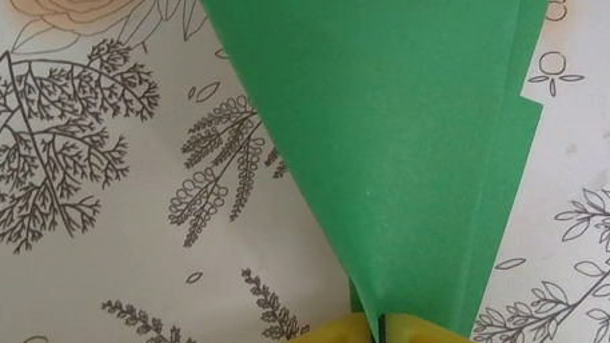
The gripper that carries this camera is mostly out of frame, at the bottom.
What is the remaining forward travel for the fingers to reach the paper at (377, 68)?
2.8 centimeters
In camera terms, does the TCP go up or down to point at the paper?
up
